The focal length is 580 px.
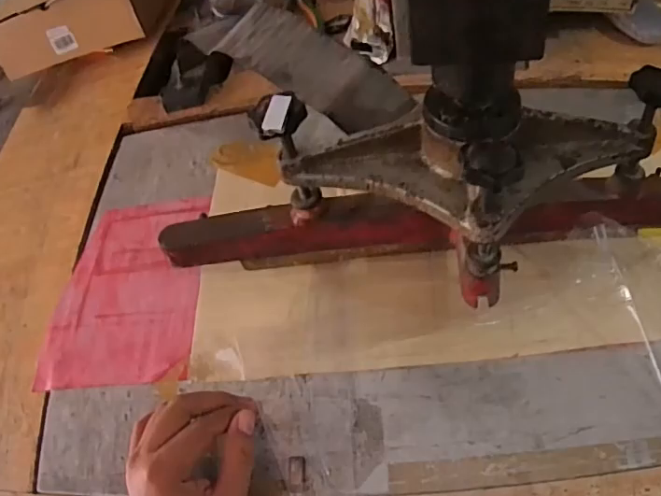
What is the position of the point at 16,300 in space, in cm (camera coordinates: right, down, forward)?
(-32.8, 4.2, 52.8)

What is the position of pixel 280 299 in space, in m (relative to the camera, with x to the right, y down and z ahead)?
(-0.040, 0.041, 0.460)

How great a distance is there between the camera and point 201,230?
0.439 metres

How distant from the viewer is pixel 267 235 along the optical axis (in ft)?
1.409

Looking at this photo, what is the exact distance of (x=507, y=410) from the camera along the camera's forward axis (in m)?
0.372

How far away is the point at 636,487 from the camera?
0.324m

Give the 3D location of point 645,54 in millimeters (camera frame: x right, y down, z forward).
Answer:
(353, -240, 575)

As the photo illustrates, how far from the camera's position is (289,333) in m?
0.439

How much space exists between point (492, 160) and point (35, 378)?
432 mm

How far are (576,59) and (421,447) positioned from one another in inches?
18.24

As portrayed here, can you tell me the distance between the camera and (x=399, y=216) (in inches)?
16.35

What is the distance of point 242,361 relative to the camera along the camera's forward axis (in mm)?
434

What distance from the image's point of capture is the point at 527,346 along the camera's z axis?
1.303 feet

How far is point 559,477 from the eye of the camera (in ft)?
1.117

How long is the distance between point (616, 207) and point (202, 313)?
33.8 centimetres
